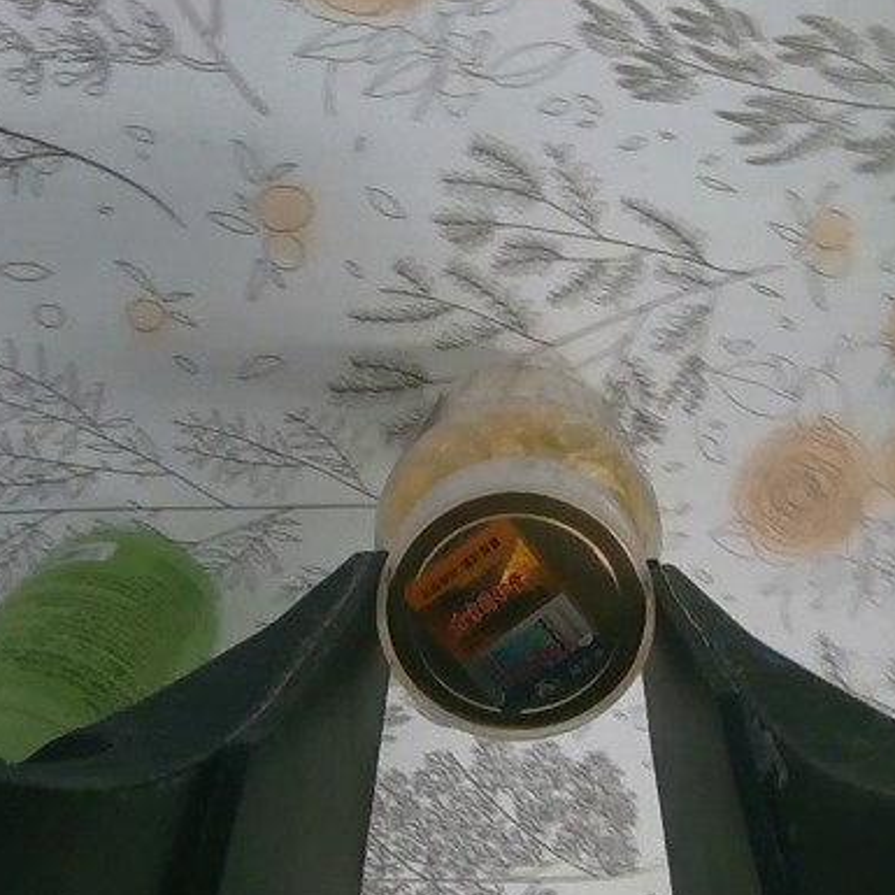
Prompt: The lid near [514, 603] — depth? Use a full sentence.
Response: The camera is separated from the lid near [514, 603] by 13.0 centimeters.

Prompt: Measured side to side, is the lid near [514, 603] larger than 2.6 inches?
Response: nope

